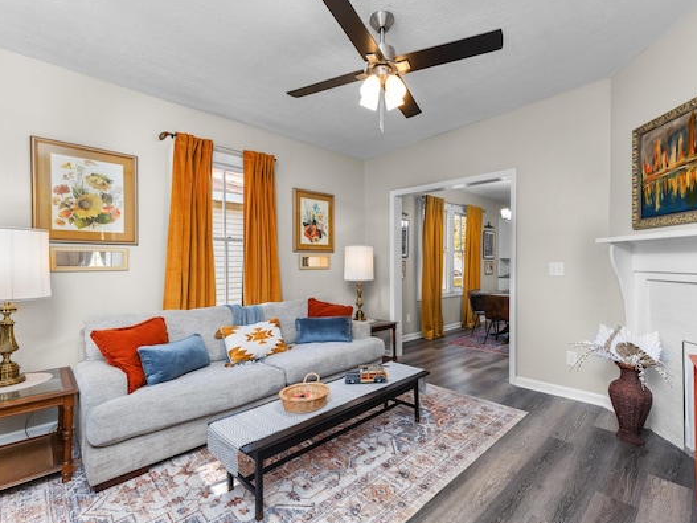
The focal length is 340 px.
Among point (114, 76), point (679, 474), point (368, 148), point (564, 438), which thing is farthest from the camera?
point (368, 148)

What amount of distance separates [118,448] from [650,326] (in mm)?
3538

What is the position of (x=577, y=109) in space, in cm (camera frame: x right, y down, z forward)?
(201, -133, 288)

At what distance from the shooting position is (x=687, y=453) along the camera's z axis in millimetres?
1995

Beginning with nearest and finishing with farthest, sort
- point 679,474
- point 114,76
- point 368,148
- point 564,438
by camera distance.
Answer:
point 679,474
point 564,438
point 114,76
point 368,148

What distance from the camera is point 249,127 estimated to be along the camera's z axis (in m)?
3.75

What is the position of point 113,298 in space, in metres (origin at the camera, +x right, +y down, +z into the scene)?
(-1.88, 0.30, 2.94)

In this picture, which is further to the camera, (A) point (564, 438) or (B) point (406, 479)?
(A) point (564, 438)

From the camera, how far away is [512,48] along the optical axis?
231cm

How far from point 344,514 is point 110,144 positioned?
313cm

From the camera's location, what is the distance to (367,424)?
8.59ft

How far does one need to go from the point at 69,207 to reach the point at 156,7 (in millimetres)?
1585

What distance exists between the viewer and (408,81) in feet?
9.17

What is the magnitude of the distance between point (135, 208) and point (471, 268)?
209 inches

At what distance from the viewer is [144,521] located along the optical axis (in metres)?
1.73

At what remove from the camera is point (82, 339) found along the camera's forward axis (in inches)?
104

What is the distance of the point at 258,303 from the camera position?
3.65 meters

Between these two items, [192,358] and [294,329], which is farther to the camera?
[294,329]

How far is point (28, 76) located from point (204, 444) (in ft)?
9.28

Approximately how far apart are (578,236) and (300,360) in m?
2.63

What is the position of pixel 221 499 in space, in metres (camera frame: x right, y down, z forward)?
(-0.66, 1.25, 1.86)

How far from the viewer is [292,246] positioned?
13.4 feet

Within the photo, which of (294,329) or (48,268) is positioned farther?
(294,329)
